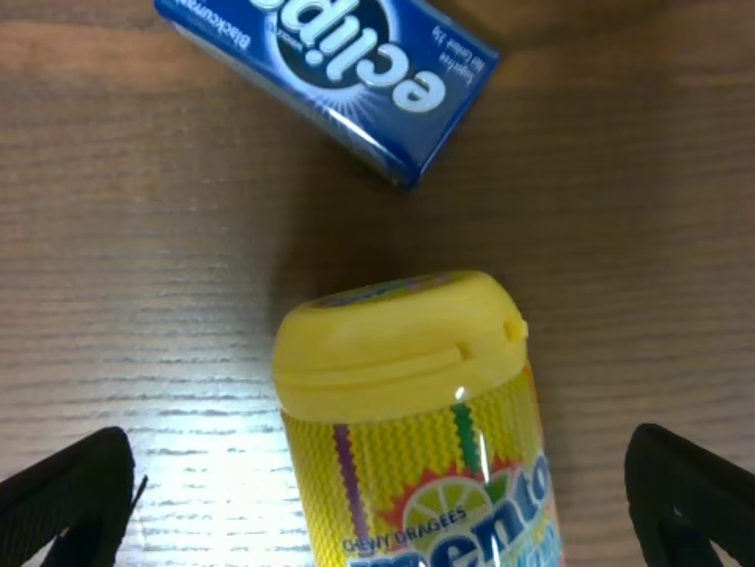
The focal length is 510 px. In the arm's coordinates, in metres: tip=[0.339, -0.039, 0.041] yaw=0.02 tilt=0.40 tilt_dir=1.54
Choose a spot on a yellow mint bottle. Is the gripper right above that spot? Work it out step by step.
Yellow mint bottle: pixel (409, 426)
Going straight down, the gripper lands at: (371, 468)
Offset right in the image ≈ 0.007 m
Offset up in the image ≈ 0.009 m
Image right, in the arm's axes = (cos(yaw), sin(yaw)) = (cos(0.02), sin(0.02)) = (1.000, 0.020)
Image up, in the arm's axes = (-sin(yaw), cos(yaw)) = (-0.020, 1.000)
Move = offset right × image right + offset up × image up = 0.007 × (1.000, 0.020) + 0.009 × (-0.020, 1.000) = (0.007, 0.009) m
Goal = tip + move = (0.339, -0.039) + (0.007, 0.009) = (0.346, -0.030) m
Distance to move = √(0.007² + 0.009²) = 0.011 m
Lined up (within 0.02 m)? 0.011 < 0.02, so yes
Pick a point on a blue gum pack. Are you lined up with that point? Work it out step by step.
Blue gum pack: pixel (332, 55)
Going straight down, the gripper lands at: (371, 468)
Offset right in the image ≈ -0.009 m
Offset up in the image ≈ 0.087 m
Image right, in the arm's axes = (cos(yaw), sin(yaw)) = (cos(0.02), sin(0.02)) = (1.000, 0.020)
Image up, in the arm's axes = (-sin(yaw), cos(yaw)) = (-0.020, 1.000)
Move = offset right × image right + offset up × image up = -0.009 × (1.000, 0.020) + 0.087 × (-0.020, 1.000) = (-0.011, 0.087) m
Goal = tip + move = (0.339, -0.039) + (-0.011, 0.087) = (0.328, 0.048) m
Distance to move = √((-0.011)² + 0.087²) = 0.088 m
Lined up (within 0.02 m)? 0.088 ≥ 0.02, so no
